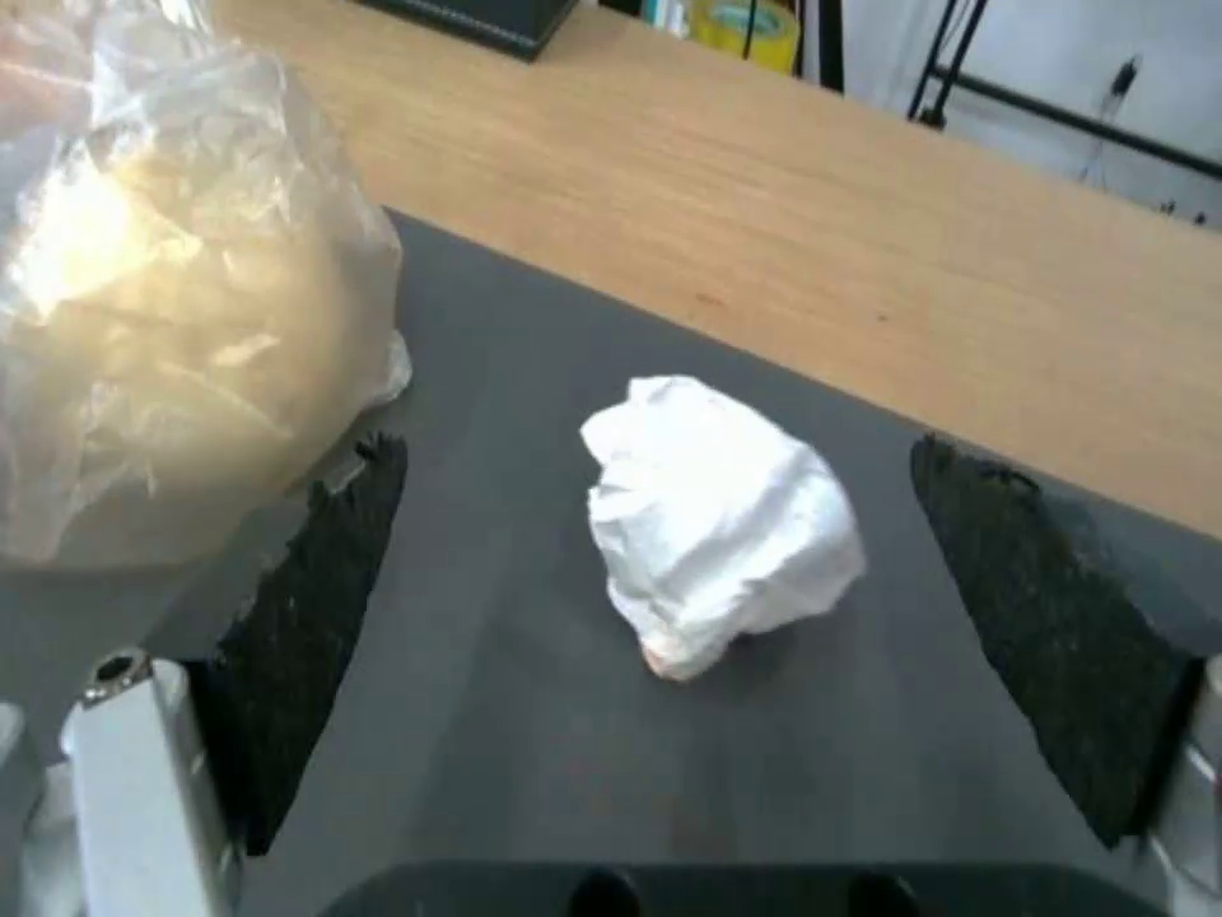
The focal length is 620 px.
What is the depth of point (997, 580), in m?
0.101
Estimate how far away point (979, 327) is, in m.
0.295
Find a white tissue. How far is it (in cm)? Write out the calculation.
Position in the image: (723, 526)
Edge pixels: (604, 557), (816, 453)
Size in pixels = √((816 - 604)² + (557 - 453)²) = 236 px
Physical size ≈ 4.8 cm
Depth = focal length × physical size / size in pixels = 620 × 4.8 / 236 = 12.6 cm
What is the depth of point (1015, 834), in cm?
15.9
